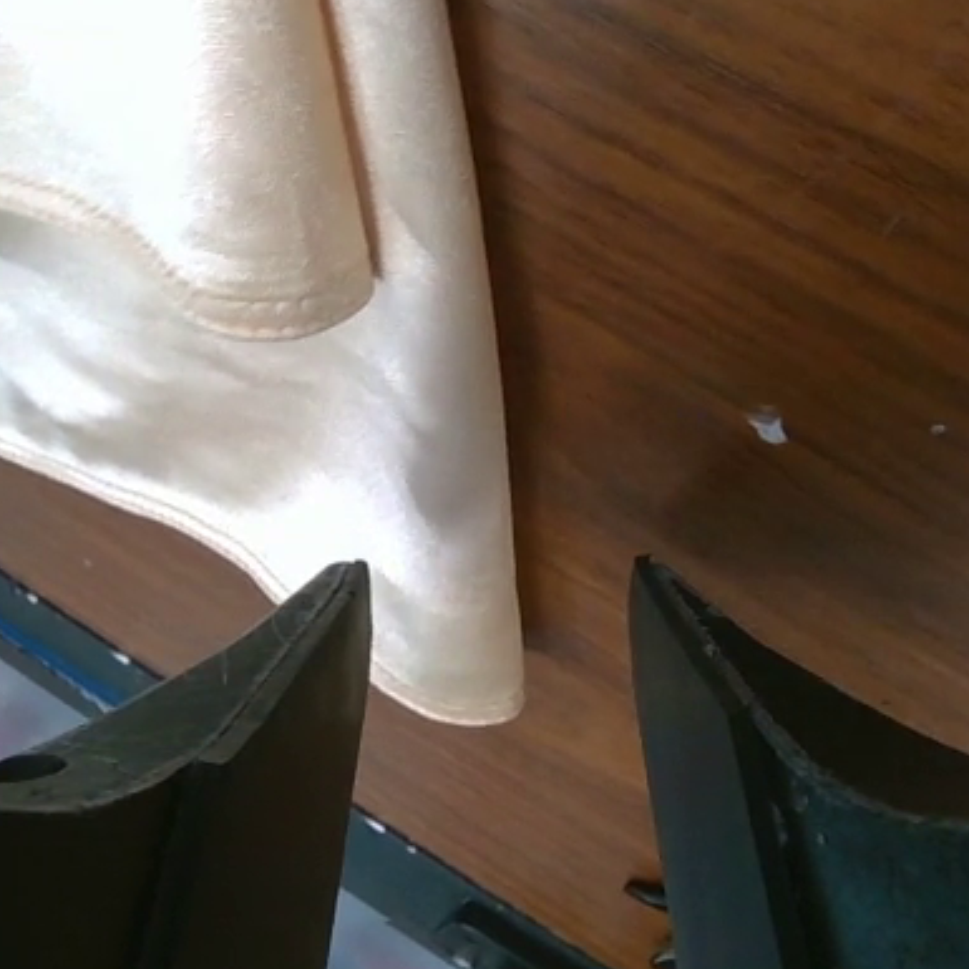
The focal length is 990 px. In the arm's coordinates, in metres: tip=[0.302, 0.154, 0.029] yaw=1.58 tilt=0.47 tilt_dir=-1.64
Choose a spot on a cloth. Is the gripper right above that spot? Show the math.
Cloth: pixel (91, 184)
Where the gripper would land: (552, 488)
Gap right in the picture: about -0.080 m
Gap up in the picture: about 0.036 m
Picture right, in the arm's axes = (cos(yaw), sin(yaw)) = (cos(1.58), sin(1.58)) = (-0.009, 1.000)
Picture up, in the arm's axes = (-sin(yaw), cos(yaw)) = (-1.000, -0.009)
Move = gap right * picture right + gap up * picture up = -0.080 * (-0.009, 1.000) + 0.036 * (-1.000, -0.009) = (-0.035, -0.080) m
New position = tip + move = (0.302, 0.154) + (-0.035, -0.080) = (0.267, 0.074) m
Distance to move = sqrt((-0.035)^2 + (-0.080)^2) = 0.087 m
Lined up (within 0.02 m)? 0.087 >= 0.02, so no
